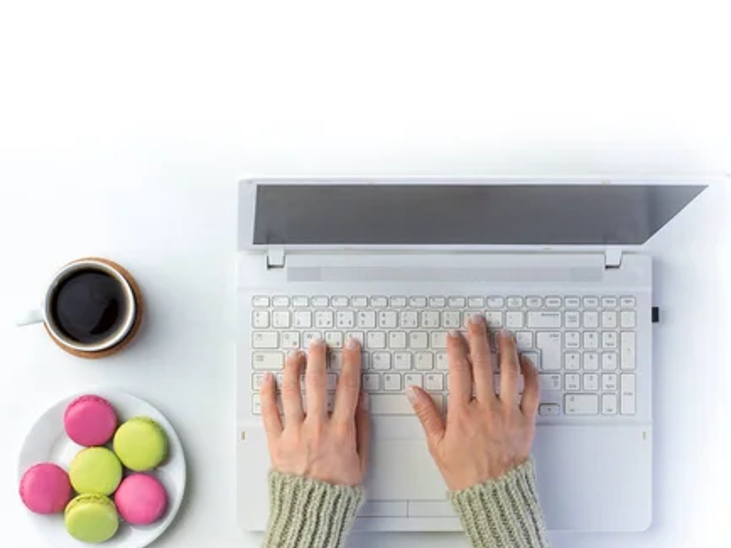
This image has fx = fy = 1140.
**Question:** distance from camera to the laptop keyboard (metres)? Leave out the unit.
**Answer:** 1.019

**Question:** distance from camera to the laptop at [433, 294] (metres)? Leave out the unit.
**Answer:** 1.017

**Question:** distance from camera to the white plate (metres)? Leave out the unit.
**Answer:** 1.042

**Question:** distance from camera to the ribbed cuff at [505, 525] (metres)? Leave out the unit.
**Answer:** 1.003

